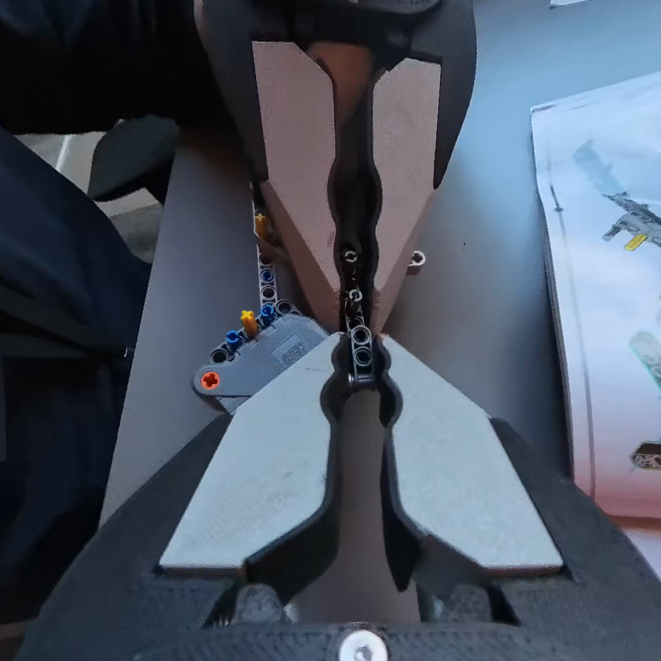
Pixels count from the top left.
Q1. What's the as-the-crow-flies distance from the beam seen at (361, 354) to point (210, 573)?
A1. 3.7 in

Q2. Who's closer to the camera, point (288, 558) or point (329, 85)?
A2. Point (288, 558)

Q3. depth from camera for the beam seen at (361, 354)
A3. 5.7 in

Q4. What is the distance between the camera and point (210, 573)?
A4. 2.4 in

